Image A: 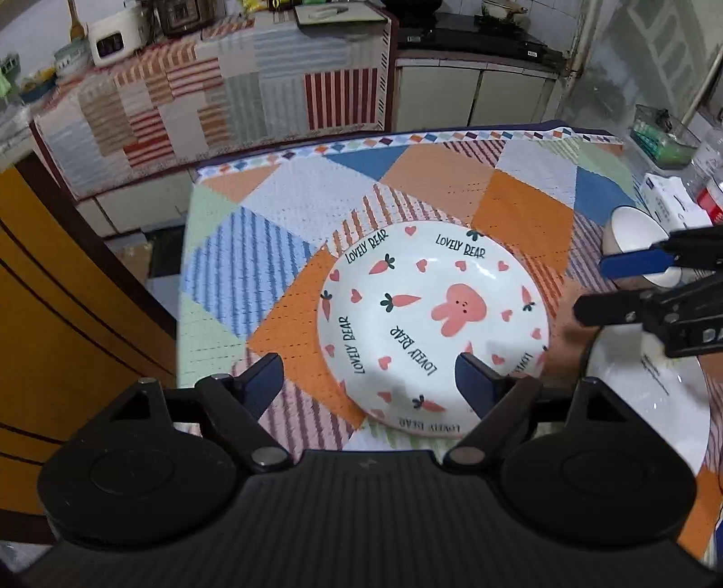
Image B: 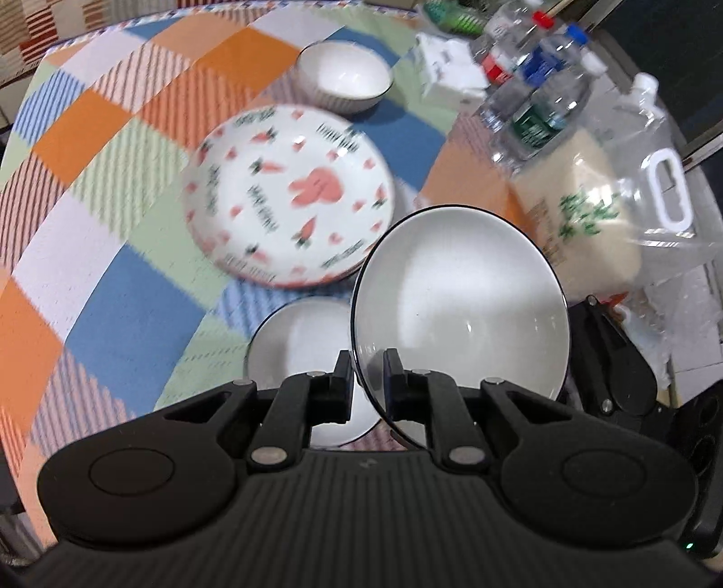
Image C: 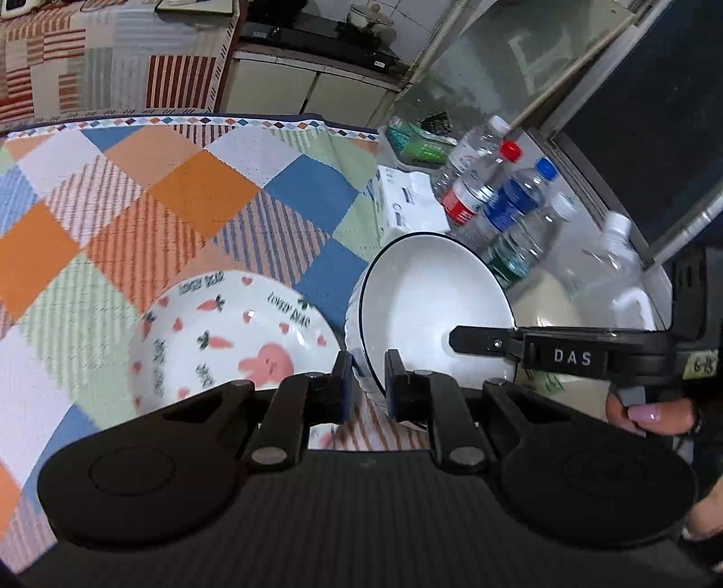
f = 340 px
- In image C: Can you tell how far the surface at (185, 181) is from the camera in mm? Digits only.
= 408
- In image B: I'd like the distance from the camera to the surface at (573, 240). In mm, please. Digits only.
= 345
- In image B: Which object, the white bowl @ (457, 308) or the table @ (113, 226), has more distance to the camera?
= table
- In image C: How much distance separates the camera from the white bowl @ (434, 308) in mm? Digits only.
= 211
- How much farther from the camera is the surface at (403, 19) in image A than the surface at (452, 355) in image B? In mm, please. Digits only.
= 832
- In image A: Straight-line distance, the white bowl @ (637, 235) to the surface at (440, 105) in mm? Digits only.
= 1068
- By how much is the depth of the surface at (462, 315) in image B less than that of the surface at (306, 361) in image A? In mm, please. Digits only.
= 97
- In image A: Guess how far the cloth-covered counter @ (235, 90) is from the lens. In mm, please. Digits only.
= 940
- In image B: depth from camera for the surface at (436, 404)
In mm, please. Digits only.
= 81
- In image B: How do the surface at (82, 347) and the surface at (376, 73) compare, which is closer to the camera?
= surface at (82, 347)
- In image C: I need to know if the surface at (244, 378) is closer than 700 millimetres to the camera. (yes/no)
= Yes
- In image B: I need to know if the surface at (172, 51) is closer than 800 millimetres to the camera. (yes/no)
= Yes
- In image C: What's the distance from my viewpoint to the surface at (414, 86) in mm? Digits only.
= 1105
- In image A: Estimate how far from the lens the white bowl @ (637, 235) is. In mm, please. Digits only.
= 323
